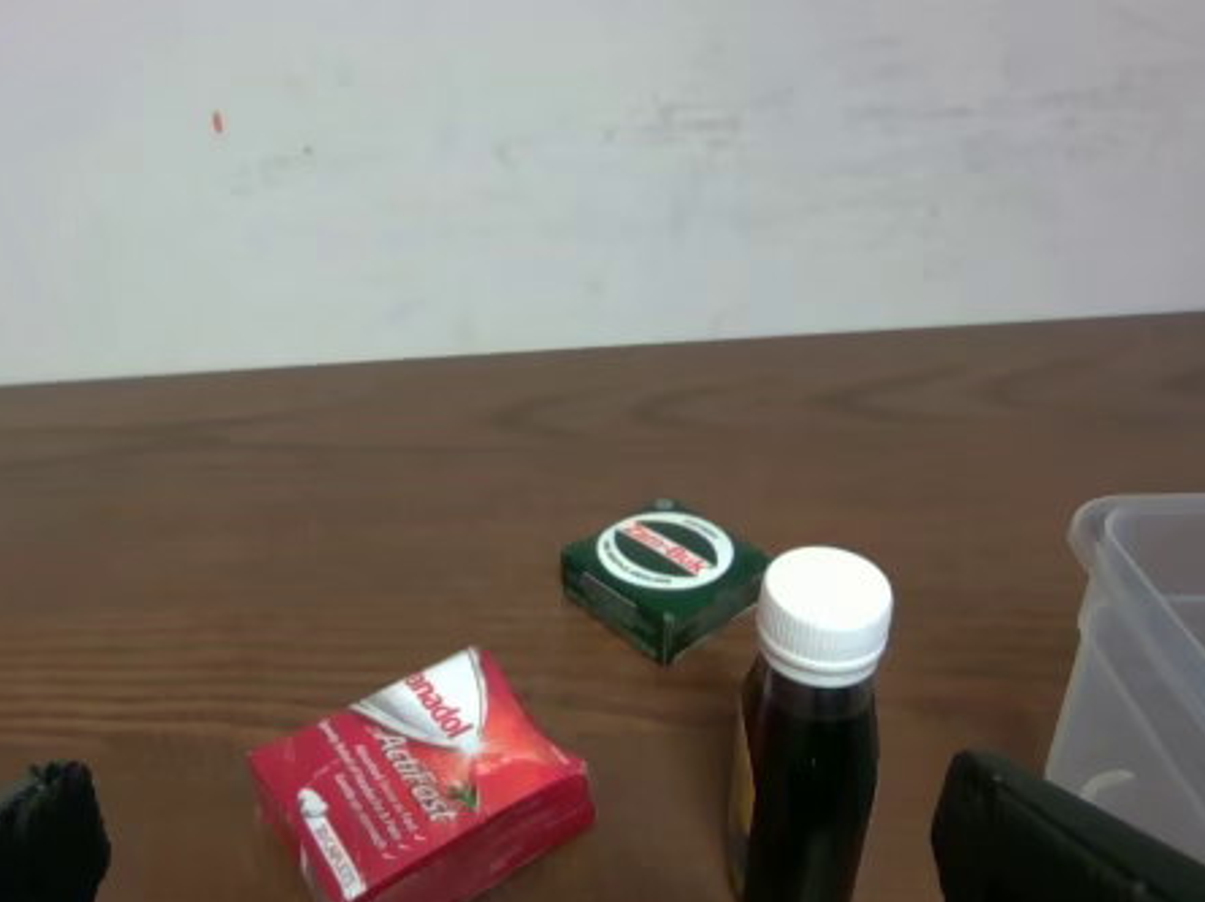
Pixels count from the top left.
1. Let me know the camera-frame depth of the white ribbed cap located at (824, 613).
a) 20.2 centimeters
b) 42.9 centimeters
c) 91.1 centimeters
a
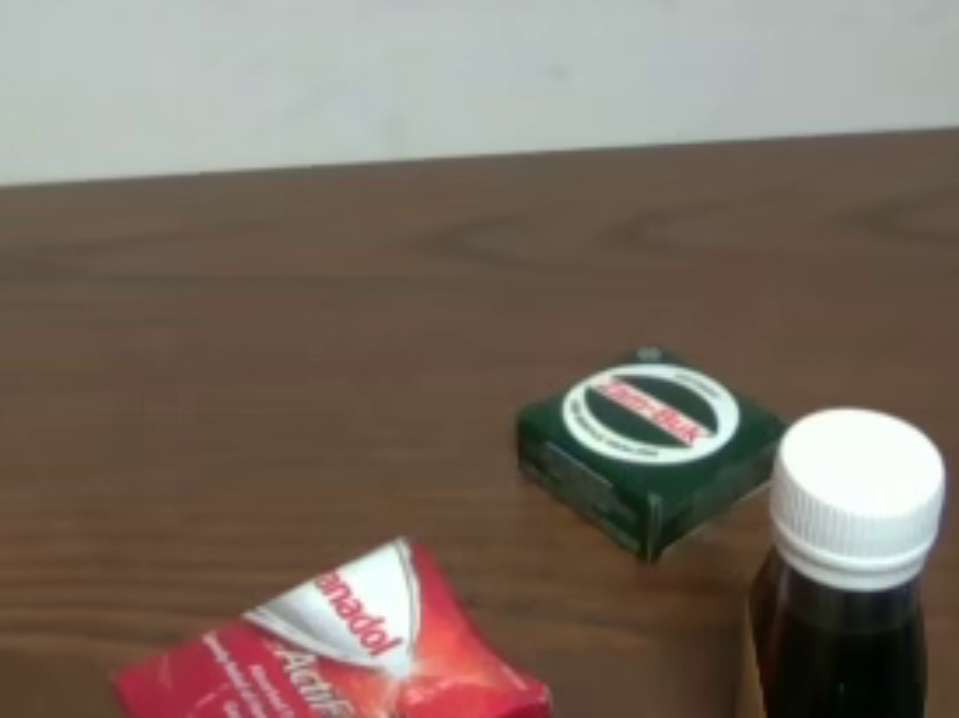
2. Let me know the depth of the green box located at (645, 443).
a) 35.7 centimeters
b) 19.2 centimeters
a
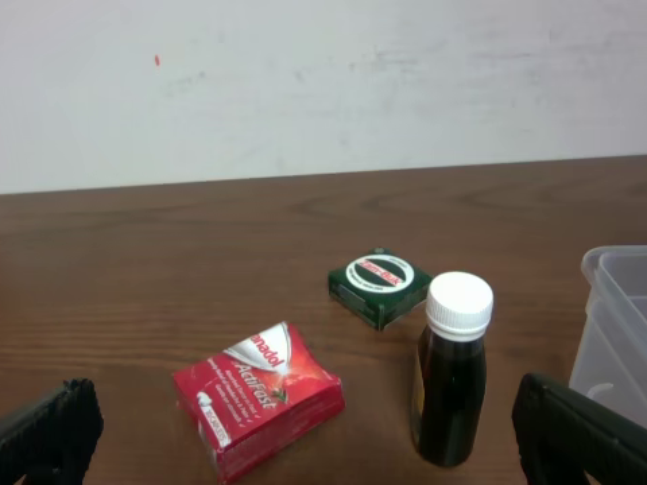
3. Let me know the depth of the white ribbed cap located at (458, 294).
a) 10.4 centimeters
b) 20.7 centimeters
b
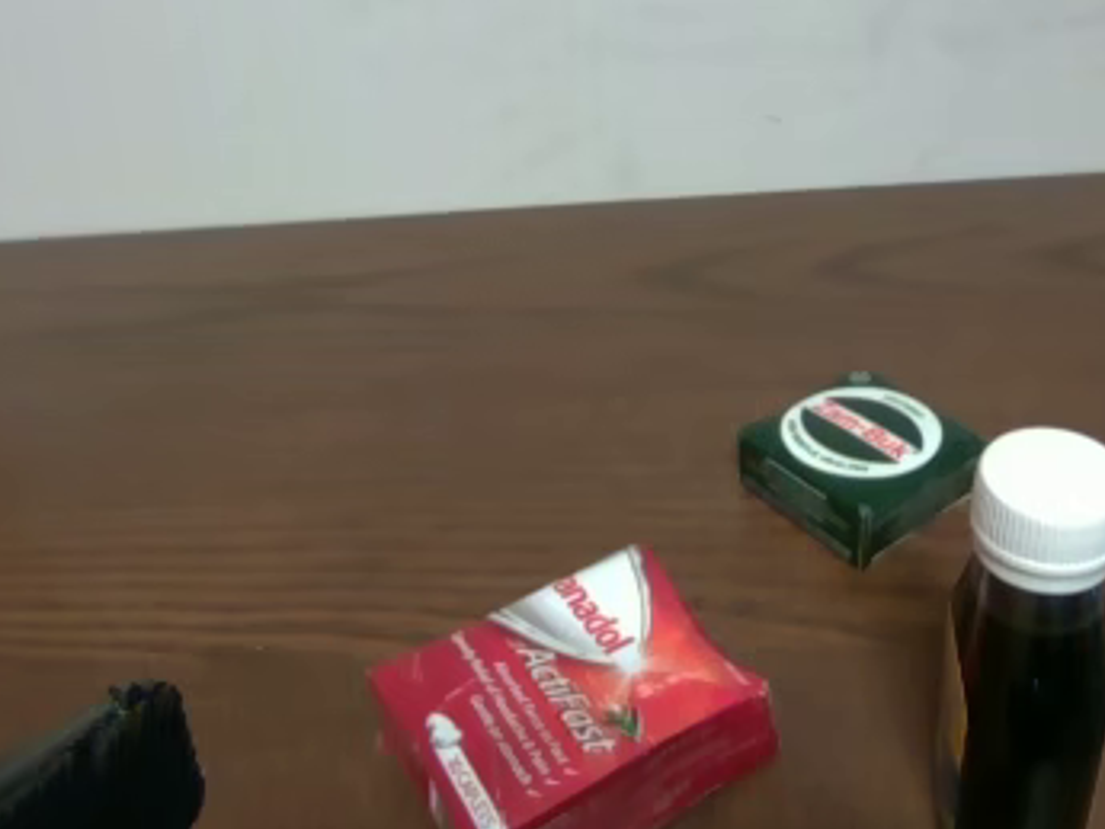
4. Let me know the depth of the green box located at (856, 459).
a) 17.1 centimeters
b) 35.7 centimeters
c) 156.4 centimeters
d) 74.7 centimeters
b
